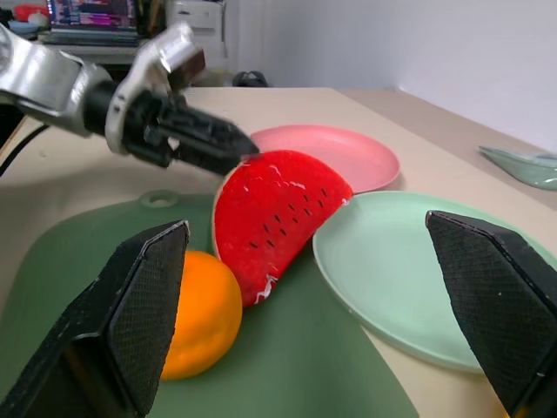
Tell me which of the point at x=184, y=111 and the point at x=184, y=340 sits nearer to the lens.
the point at x=184, y=340
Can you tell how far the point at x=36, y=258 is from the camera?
~10.3 inches
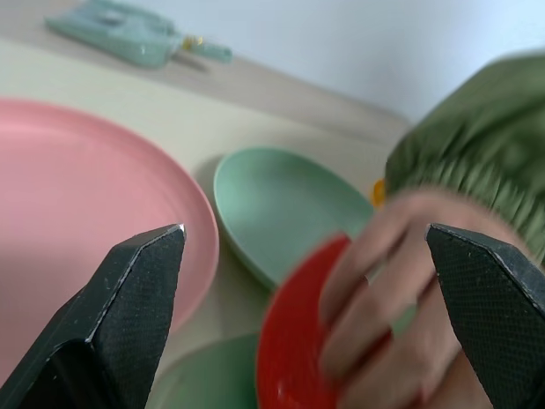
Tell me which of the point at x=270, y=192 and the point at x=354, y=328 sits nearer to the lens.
the point at x=354, y=328
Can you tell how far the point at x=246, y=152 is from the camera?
~14.1 inches
